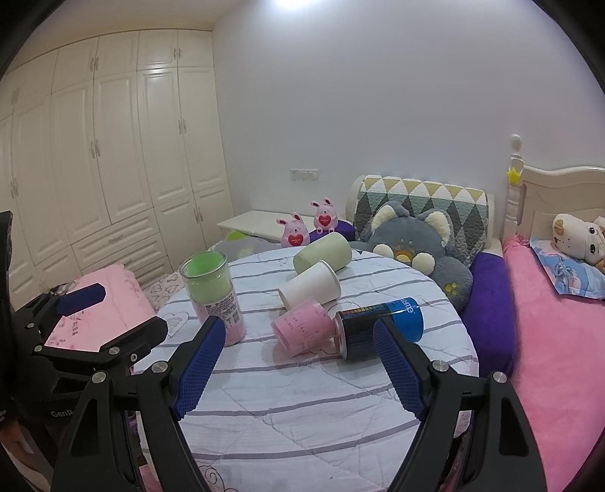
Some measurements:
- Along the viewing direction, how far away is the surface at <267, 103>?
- Around 1470 mm.
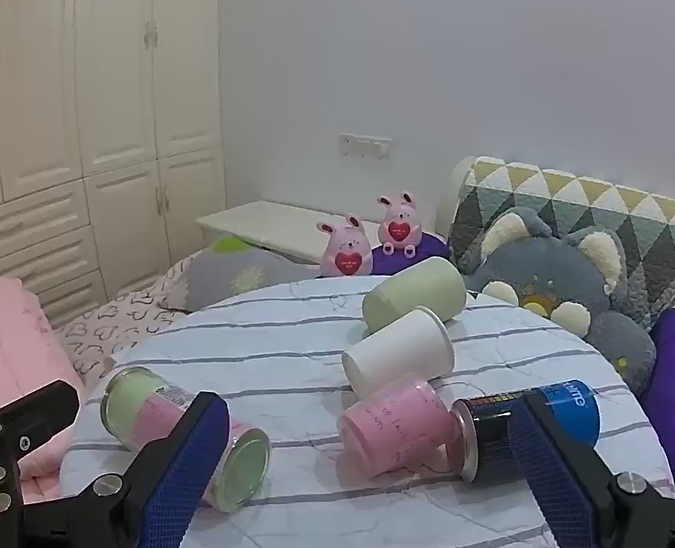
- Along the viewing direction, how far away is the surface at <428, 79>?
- Around 1320 mm.
